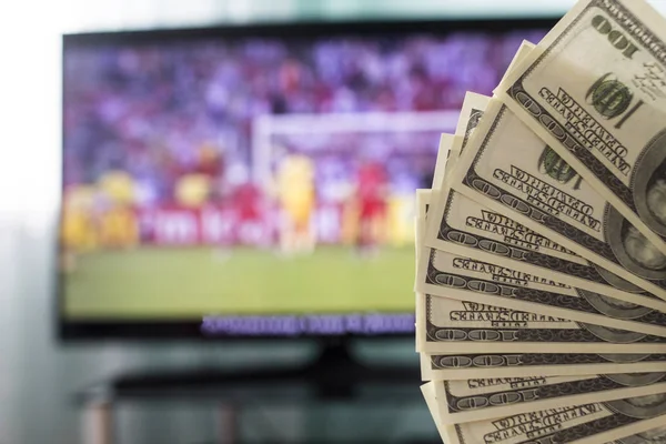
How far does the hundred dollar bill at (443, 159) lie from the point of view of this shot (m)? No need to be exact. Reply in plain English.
The depth of the hundred dollar bill at (443, 159) is 0.42 metres.
